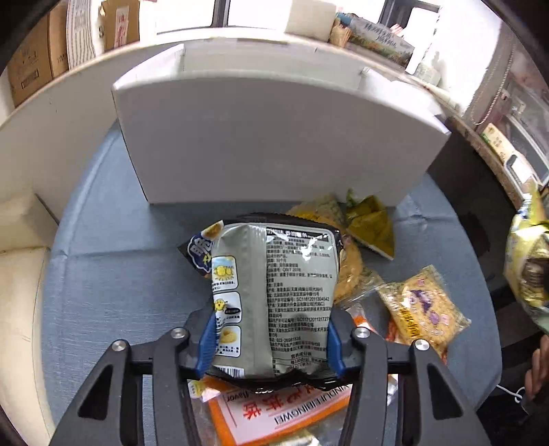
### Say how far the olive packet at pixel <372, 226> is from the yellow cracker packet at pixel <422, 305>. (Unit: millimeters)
83 mm

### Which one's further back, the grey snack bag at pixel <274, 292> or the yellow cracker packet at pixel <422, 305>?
The yellow cracker packet

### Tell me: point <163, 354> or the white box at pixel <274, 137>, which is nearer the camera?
Point <163, 354>

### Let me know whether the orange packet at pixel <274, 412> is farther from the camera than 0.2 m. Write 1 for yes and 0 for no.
0

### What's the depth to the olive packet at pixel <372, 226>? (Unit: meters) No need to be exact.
0.17 m

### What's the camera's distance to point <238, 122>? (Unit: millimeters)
125 mm

